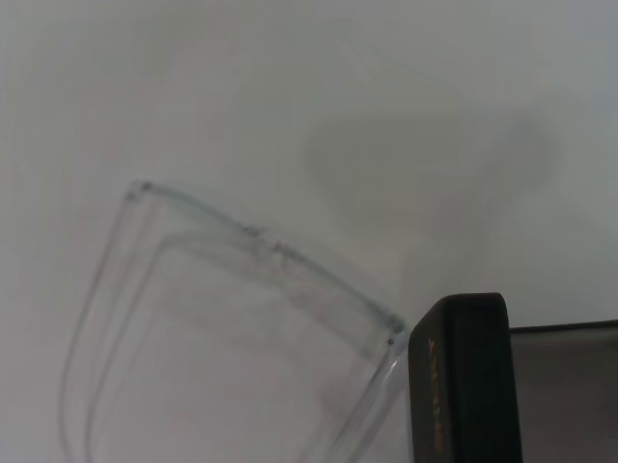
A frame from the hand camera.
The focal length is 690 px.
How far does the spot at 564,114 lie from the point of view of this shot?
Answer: Along the camera's viewing axis, the spot at 564,114 is 0.290 m out.
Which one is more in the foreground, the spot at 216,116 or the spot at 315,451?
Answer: When the spot at 216,116 and the spot at 315,451 are compared by distance to the camera, the closer is the spot at 315,451.
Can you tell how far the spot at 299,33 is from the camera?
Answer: The distance between the lens and the spot at 299,33 is 0.365 m.
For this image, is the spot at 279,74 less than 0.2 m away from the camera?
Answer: no
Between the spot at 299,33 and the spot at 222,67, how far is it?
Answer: The spot at 299,33 lies at a distance from the spot at 222,67 of about 0.047 m.
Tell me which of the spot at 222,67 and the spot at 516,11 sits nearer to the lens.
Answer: Comparing how far the spot at 222,67 and the spot at 516,11 are from the camera, the nearer is the spot at 516,11.
